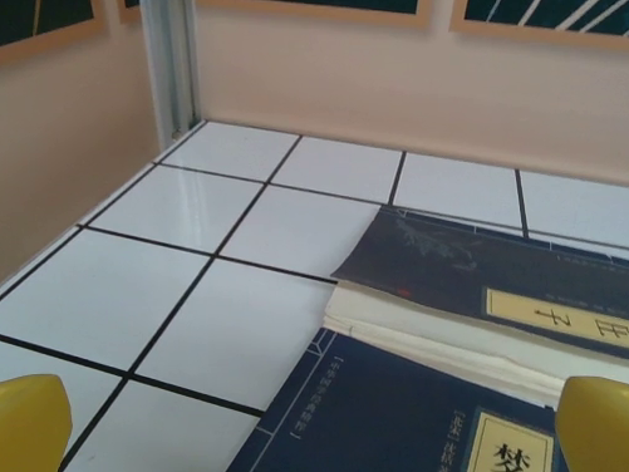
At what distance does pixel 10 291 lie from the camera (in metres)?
0.284

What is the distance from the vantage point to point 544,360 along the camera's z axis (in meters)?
0.237

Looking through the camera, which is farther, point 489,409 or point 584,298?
point 584,298

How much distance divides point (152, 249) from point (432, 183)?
0.751 ft

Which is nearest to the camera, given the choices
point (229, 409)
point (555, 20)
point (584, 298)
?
point (229, 409)

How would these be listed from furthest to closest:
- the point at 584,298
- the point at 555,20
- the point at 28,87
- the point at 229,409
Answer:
the point at 555,20
the point at 28,87
the point at 584,298
the point at 229,409

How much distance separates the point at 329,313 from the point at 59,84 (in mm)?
272

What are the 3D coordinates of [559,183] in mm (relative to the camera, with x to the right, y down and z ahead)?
(208, -45, 423)

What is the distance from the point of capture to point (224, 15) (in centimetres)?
47.5

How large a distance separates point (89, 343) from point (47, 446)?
182mm

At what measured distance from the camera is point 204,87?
1.708ft

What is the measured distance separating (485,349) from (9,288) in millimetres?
267

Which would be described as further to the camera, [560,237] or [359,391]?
[560,237]

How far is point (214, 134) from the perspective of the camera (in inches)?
18.59

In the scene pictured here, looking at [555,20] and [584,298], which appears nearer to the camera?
[584,298]

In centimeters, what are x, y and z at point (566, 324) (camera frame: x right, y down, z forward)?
(12.5, 4.4, 24.9)

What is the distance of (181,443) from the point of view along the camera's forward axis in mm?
214

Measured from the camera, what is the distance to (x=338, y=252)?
0.330 m

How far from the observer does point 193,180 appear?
15.72 inches

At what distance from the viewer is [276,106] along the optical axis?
50.9cm

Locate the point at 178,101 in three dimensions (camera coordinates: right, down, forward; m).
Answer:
(-0.141, -0.141, 0.510)

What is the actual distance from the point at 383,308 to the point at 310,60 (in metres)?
0.304

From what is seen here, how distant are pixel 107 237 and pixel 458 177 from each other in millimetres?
283
